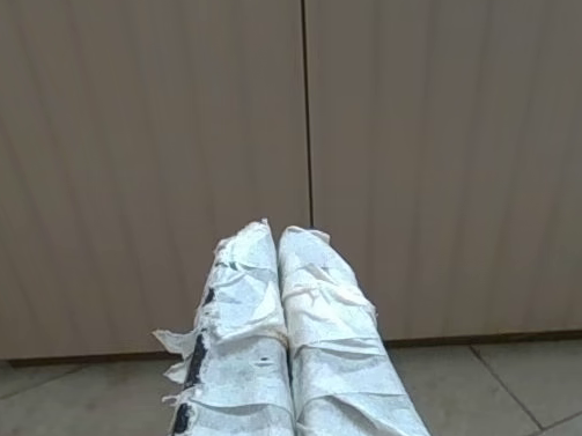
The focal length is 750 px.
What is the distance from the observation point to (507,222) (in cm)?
79.8

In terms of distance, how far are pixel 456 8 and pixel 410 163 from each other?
0.507 feet

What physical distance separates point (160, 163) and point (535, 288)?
1.449 feet

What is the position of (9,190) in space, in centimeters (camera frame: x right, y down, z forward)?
(-28.2, -2.8, 73.7)

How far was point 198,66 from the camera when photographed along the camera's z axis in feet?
2.171

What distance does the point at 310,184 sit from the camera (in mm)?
754

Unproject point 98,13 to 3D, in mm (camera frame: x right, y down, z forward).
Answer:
(-158, -167, 623)

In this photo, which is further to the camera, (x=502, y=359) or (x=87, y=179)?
(x=502, y=359)

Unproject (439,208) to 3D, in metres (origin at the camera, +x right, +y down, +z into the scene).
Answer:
(0.148, -0.007, 0.782)

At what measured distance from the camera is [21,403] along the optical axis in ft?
2.972

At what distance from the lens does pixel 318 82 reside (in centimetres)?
68.1

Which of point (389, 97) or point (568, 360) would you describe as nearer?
point (389, 97)

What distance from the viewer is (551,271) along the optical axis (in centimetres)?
84.6

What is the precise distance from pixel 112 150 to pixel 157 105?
68mm

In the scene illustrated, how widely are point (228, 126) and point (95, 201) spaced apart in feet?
0.532

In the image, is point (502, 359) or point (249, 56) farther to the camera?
point (502, 359)

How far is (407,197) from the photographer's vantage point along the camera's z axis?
769 mm

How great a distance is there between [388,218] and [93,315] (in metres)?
0.358

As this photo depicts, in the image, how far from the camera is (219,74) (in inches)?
26.31

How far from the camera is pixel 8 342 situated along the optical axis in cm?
89.2

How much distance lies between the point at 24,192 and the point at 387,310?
0.428 meters
